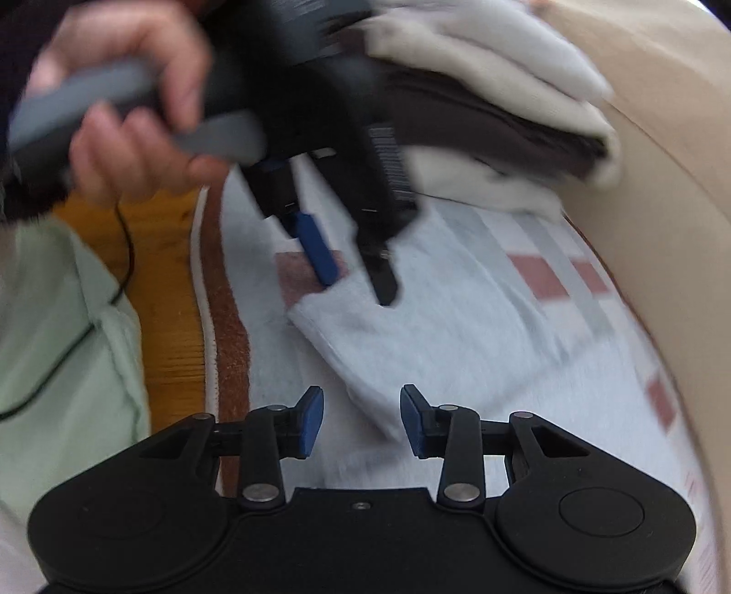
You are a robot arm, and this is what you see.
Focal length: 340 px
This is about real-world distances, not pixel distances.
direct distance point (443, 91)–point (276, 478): 11.9 in
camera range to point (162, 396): 6.8 in
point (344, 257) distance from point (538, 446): 8.9 in
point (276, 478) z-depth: 2.4 in
